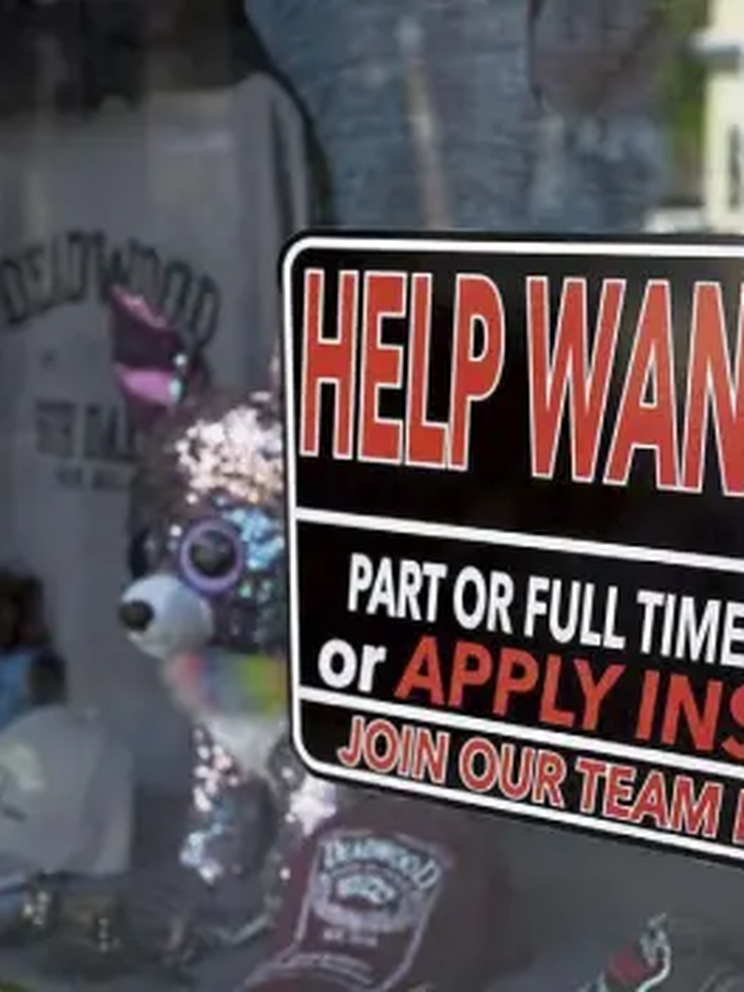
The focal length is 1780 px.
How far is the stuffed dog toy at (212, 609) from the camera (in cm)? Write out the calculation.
Edges: (180, 355), (252, 931)
Actual span ≈ 33.5 cm
Apparent span = √((252 - 180)² + (931 - 355)²) = 580 px
Depth = focal length · actual span / apparent span = 1780 · 33.5 / 580 = 102.8 cm
